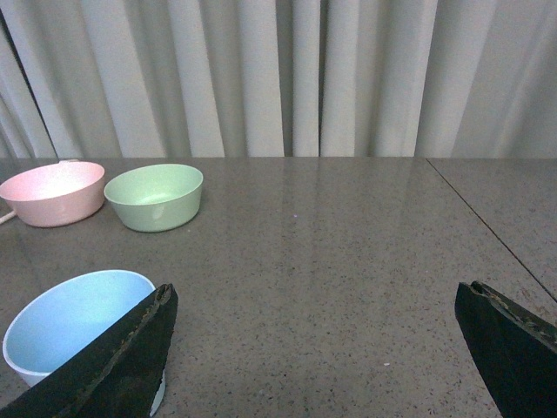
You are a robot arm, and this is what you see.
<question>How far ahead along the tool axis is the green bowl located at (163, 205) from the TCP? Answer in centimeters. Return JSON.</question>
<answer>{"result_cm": 27.0}</answer>
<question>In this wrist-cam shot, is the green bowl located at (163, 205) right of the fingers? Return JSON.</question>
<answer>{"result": false}</answer>
